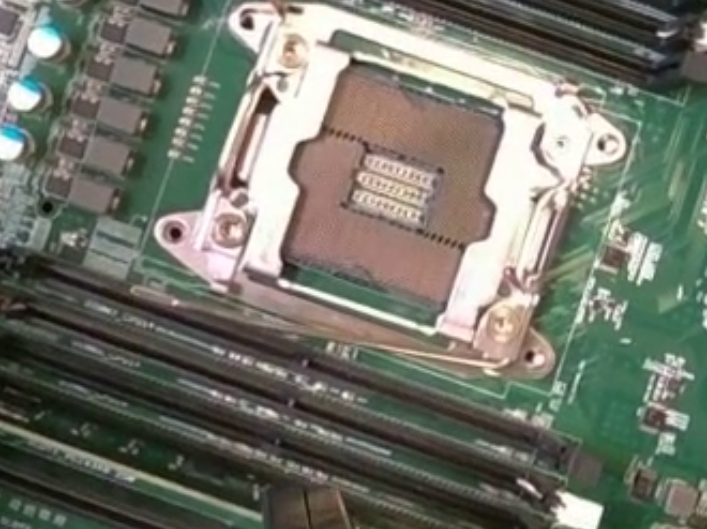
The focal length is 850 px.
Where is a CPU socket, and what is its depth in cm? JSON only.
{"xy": [386, 204], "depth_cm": 21.0}
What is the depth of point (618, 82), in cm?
21.0
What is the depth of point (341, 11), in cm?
21.0
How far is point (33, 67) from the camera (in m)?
0.214
